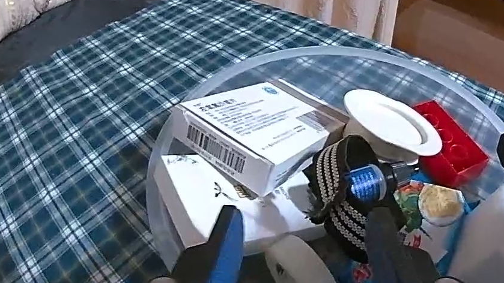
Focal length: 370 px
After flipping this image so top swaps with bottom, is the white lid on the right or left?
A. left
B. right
B
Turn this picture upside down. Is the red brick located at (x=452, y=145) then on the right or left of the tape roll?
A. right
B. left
B
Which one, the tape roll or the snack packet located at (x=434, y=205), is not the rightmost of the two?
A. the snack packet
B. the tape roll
B
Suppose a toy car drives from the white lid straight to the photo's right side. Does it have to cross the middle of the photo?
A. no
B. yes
A
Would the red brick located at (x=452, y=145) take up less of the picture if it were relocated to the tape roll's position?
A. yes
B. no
B
